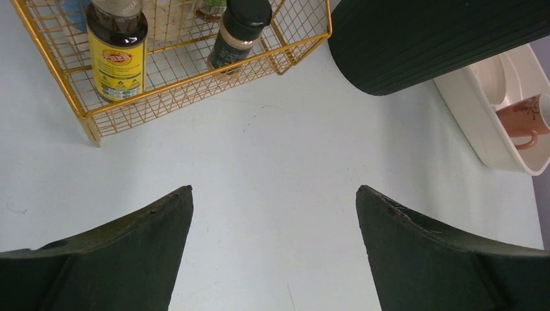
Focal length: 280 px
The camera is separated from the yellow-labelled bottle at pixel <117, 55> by 19.4cm.
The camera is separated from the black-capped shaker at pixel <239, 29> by 24.5cm.
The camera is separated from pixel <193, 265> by 31.2cm.
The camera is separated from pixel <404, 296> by 9.3cm.
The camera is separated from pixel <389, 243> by 10.5cm.
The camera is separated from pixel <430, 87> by 56.9cm.
